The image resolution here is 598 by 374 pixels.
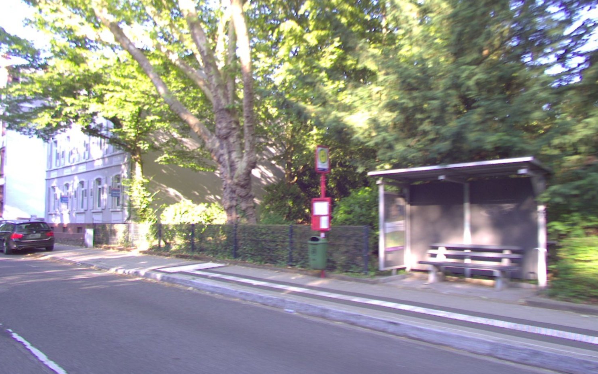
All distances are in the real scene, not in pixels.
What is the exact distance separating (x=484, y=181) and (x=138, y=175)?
672 inches

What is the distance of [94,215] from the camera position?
25788 millimetres

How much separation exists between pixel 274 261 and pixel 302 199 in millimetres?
9637

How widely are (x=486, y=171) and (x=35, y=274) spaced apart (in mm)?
11582

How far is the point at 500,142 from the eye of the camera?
23.1 feet

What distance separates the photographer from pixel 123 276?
1113 cm

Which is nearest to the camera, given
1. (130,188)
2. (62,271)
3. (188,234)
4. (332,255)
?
(332,255)

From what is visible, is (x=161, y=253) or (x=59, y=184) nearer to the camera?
(x=161, y=253)

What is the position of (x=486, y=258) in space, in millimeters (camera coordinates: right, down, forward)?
(3988, 1473, 8246)

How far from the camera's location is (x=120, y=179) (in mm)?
23377

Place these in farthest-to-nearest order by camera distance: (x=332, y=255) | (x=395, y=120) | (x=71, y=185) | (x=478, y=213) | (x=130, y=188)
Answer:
(x=71, y=185) > (x=130, y=188) > (x=332, y=255) > (x=395, y=120) > (x=478, y=213)

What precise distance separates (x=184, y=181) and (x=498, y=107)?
20.9m

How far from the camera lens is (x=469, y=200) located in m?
8.51

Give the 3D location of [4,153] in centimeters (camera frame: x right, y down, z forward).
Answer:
(-2836, -306, 4052)

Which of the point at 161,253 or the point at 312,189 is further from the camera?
the point at 312,189

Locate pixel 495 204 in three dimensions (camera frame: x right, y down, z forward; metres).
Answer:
(4.13, 0.37, 8.22)

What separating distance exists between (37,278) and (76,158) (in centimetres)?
2036

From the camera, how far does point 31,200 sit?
137ft

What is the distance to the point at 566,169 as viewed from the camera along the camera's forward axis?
7.65 metres

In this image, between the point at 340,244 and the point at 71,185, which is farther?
the point at 71,185

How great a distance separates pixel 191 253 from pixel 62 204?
2071 centimetres

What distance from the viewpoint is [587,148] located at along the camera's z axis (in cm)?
769

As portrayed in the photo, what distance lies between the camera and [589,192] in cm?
662
